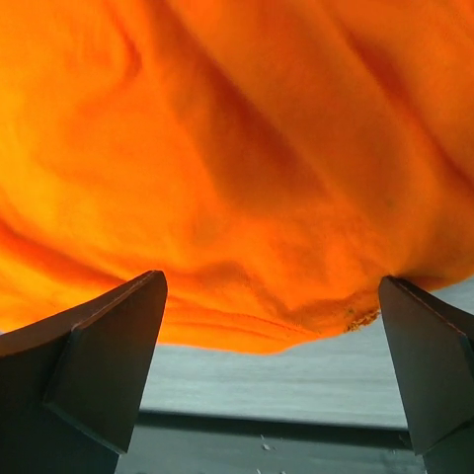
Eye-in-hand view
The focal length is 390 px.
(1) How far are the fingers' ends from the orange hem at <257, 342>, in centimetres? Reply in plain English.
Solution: The straight-line distance between the gripper tips and the orange hem at <257, 342> is 5.0 centimetres.
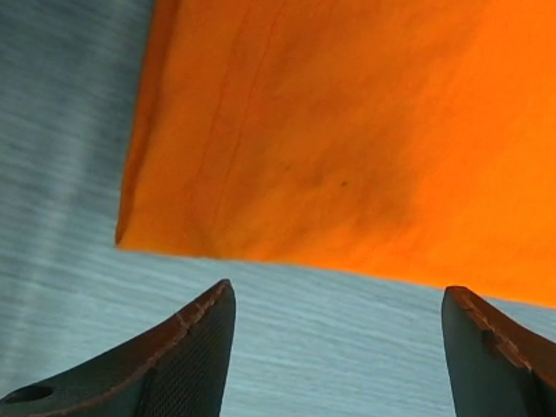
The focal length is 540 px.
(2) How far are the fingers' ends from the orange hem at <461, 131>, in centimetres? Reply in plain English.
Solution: The straight-line distance between the gripper tips and the orange hem at <461, 131> is 5.8 centimetres.
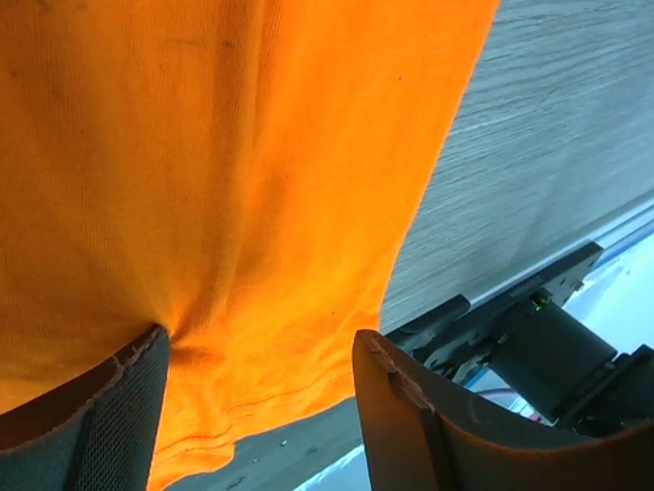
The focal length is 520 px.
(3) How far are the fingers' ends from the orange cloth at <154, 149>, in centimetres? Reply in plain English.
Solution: The straight-line distance between the gripper tips and the orange cloth at <154, 149> is 6.4 centimetres.
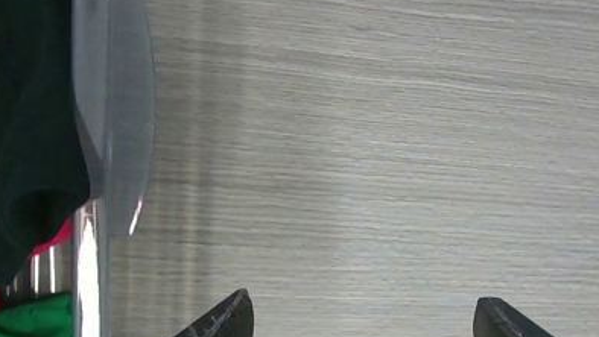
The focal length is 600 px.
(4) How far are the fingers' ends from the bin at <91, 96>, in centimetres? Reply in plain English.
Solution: The straight-line distance between the gripper tips and the bin at <91, 96> is 13.4 centimetres.
